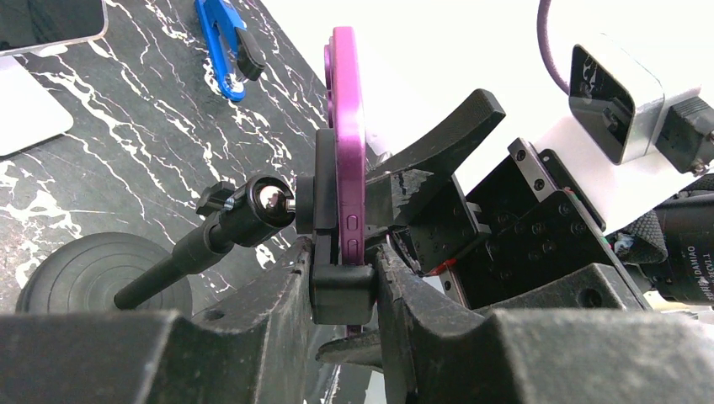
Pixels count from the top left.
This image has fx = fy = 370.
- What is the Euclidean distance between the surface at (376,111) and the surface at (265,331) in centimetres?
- About 67.5 centimeters, straight-line.
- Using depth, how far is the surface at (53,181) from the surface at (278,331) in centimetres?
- Roughly 30.0 centimeters in a straight line.
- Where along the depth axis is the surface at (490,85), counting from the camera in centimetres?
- Looks like 62.0 centimeters.
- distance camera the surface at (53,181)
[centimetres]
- I'd estimate 27.4 centimeters.
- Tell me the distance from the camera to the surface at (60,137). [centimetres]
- I'd estimate 29.0 centimeters.
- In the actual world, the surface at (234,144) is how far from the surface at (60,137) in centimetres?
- About 17.5 centimeters.
